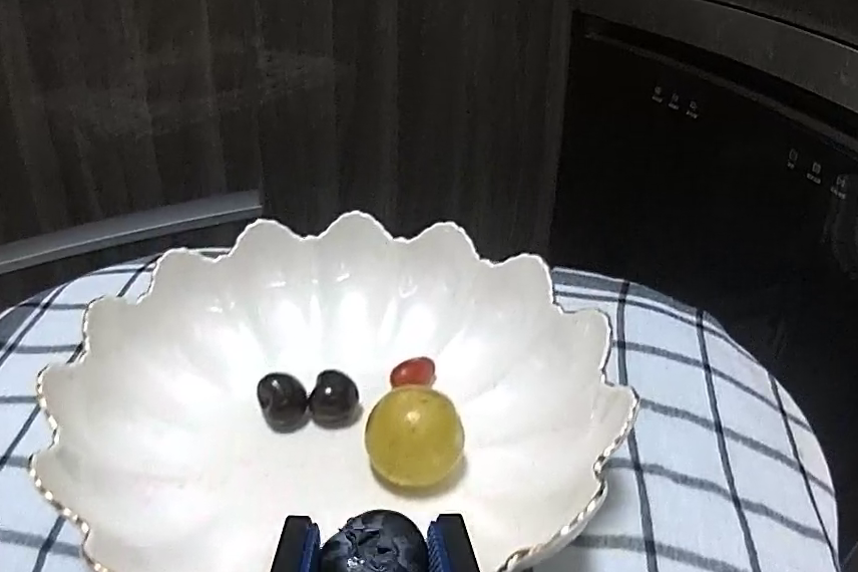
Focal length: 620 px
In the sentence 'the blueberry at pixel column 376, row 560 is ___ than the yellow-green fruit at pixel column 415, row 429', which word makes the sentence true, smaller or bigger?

Smaller

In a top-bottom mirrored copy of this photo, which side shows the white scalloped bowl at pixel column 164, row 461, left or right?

Left

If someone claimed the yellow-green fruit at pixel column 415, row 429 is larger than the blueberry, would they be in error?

No

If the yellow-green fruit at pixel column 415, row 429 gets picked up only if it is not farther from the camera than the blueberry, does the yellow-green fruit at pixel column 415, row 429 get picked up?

No

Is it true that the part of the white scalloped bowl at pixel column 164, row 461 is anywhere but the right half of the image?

Yes

